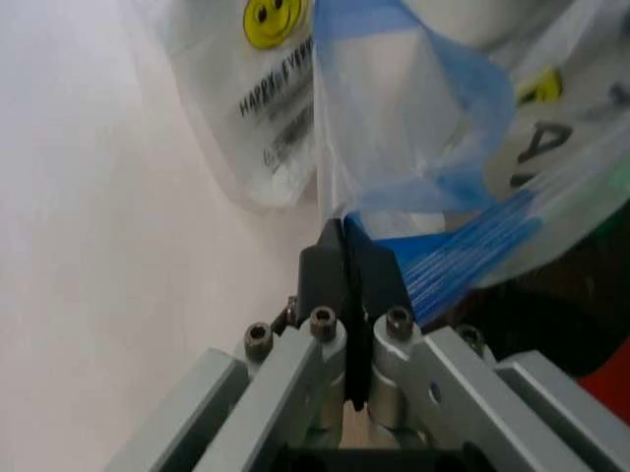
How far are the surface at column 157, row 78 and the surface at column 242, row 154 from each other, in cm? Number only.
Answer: 15.1
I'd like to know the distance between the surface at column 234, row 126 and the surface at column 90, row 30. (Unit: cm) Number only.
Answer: 20.2
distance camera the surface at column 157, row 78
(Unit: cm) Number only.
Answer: 44.0
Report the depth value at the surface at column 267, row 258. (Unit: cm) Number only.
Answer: 56.5
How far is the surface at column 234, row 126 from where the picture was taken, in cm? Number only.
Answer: 41.0
